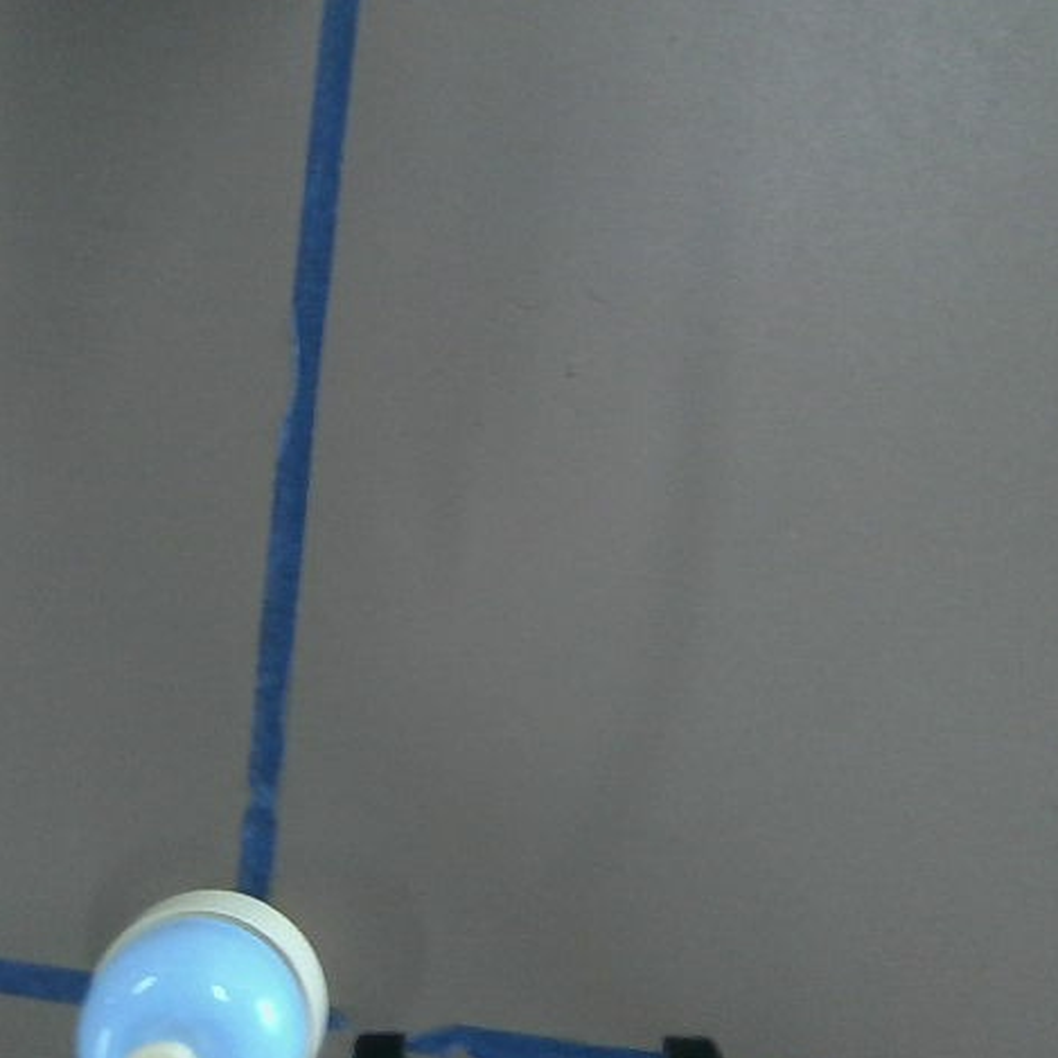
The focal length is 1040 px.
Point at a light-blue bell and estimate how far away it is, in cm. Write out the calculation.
Pixel: (213, 986)
Edge pixels: (93, 983), (323, 983)
Apparent size = 323 - 93 = 230 px
Physical size ≈ 6.0 cm
Depth = focal length × physical size / apparent size = 1040 × 6.0 / 230 = 27.1 cm
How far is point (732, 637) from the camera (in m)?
0.28
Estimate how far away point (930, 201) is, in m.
0.28
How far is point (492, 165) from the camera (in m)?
0.29
